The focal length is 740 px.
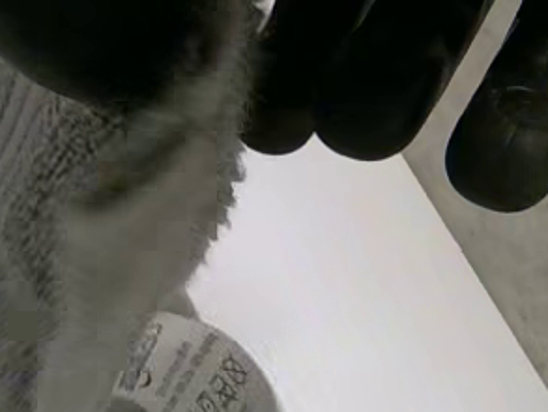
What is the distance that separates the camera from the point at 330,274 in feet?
1.823

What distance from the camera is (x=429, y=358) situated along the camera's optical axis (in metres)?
0.603

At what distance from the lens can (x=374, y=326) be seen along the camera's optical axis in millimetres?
564

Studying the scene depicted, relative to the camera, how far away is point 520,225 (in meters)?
0.732

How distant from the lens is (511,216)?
735 millimetres

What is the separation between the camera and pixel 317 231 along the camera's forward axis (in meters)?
0.573

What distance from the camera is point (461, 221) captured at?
76.3 cm

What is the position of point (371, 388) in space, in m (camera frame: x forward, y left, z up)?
(0.522, -0.069, -0.130)

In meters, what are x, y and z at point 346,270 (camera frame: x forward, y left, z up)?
(0.578, -0.057, -0.051)

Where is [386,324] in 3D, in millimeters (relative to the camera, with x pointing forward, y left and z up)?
(580, -88, -94)

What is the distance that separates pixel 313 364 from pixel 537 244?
0.344 meters

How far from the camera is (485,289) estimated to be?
76.1 centimetres

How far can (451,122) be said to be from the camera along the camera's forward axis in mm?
743

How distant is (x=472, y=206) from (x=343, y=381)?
319mm
